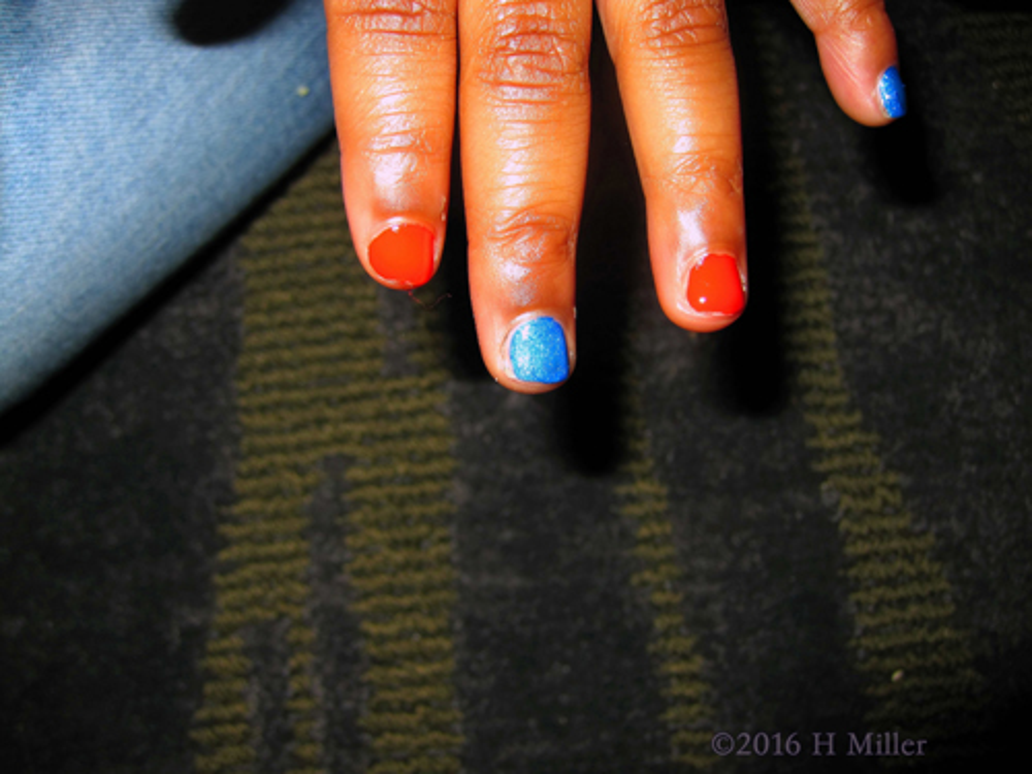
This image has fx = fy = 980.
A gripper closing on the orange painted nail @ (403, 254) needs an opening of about 1.0 cm.
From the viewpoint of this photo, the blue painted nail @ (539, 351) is 15.5 cm away.
